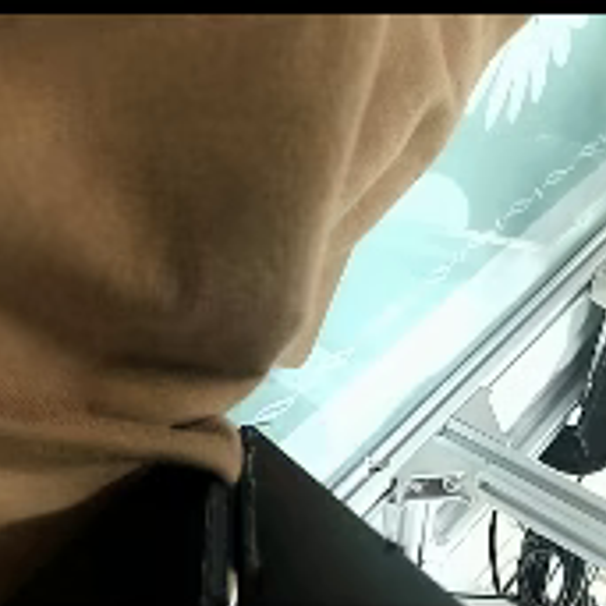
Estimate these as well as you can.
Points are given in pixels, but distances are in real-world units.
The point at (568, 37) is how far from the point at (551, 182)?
7.7 cm
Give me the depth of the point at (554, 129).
39.5 cm
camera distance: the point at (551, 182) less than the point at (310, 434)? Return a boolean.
false
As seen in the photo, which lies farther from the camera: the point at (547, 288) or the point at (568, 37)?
the point at (547, 288)
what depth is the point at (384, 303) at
33.1 cm
